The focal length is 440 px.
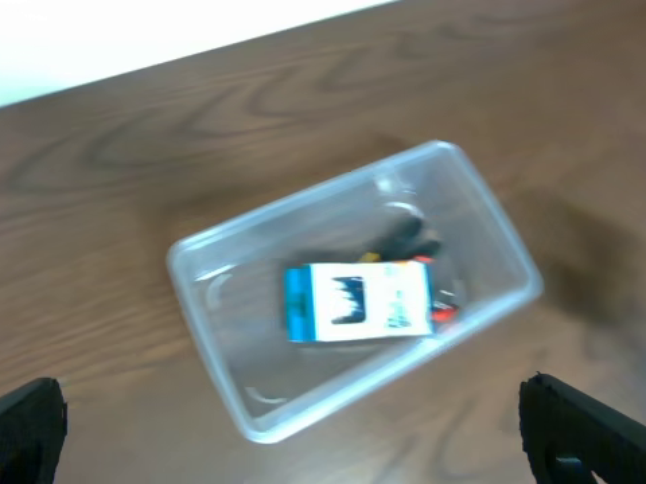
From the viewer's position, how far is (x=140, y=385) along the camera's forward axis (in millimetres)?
426

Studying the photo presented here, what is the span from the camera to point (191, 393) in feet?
1.42

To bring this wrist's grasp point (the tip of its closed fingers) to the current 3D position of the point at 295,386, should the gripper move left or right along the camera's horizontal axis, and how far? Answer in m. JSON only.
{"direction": "left", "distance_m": 0.025}

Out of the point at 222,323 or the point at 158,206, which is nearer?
the point at 222,323

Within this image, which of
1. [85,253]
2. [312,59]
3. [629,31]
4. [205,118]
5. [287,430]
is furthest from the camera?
[629,31]

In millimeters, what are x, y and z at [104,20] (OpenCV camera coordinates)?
(-232, -235, 454)

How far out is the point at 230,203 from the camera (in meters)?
0.52

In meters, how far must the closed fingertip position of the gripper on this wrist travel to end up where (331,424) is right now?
0.39

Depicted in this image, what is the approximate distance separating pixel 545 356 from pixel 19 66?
67.3 cm

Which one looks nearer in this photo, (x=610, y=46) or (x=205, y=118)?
(x=205, y=118)

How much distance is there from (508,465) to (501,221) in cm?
26.3

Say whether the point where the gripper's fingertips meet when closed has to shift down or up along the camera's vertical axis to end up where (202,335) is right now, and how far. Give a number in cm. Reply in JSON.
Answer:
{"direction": "down", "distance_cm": 4.5}

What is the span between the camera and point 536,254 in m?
0.57

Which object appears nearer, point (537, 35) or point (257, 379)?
point (257, 379)

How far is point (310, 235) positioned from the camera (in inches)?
20.40

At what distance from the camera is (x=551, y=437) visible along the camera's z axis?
0.08 metres

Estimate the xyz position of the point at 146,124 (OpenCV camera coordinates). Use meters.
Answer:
(-0.217, -0.144, 0.529)

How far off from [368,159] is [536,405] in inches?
19.87

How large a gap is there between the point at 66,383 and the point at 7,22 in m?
0.35

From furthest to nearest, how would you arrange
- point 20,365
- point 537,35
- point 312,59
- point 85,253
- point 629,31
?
point 629,31, point 537,35, point 312,59, point 85,253, point 20,365

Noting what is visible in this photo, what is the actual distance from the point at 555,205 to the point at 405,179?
238 mm

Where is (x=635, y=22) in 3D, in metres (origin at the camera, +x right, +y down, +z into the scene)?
(0.557, -0.392, 0.788)

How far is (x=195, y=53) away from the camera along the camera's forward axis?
57.6cm

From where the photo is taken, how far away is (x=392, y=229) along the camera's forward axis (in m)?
0.54

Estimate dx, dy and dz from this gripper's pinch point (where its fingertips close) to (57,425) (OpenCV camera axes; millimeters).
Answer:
(-44, -1, -18)

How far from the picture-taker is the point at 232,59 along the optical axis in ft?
1.93

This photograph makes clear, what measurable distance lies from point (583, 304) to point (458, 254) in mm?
189
